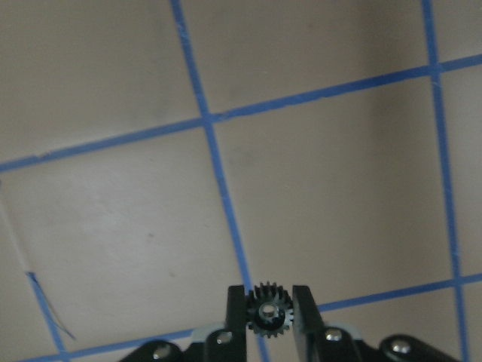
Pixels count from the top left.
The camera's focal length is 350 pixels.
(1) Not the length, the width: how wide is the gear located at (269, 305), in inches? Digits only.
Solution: 0.7
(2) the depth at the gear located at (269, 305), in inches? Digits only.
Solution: 5.7
